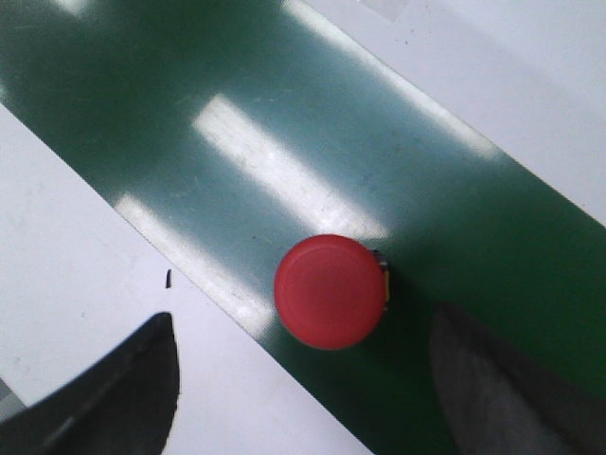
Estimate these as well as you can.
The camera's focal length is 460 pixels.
Only counting the approach direction, the red button seen at (329, 286) is forward of the fingertip plane by 20 mm.
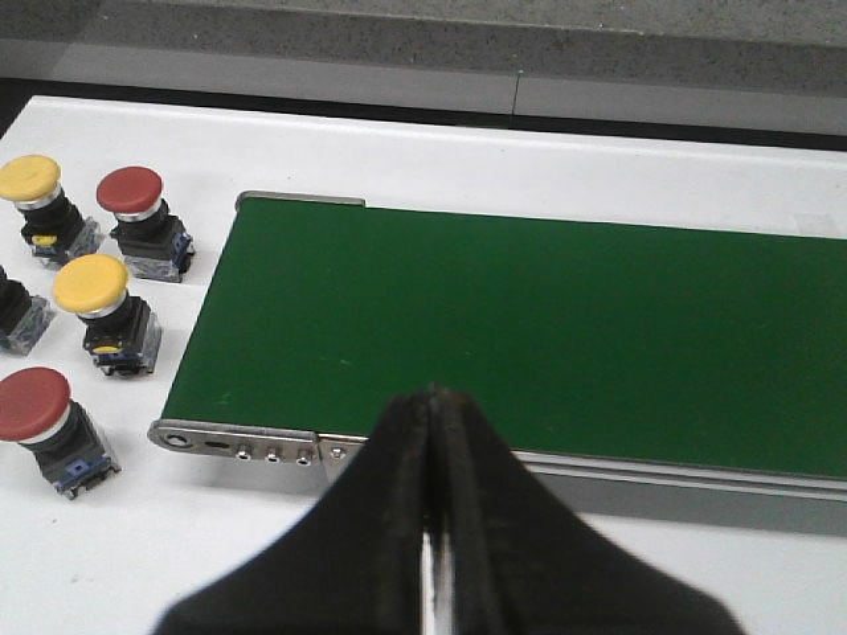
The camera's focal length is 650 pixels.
Only counting the approach direction, the yellow button seen at (89, 285) is forward of the fingertip plane by 232 mm.
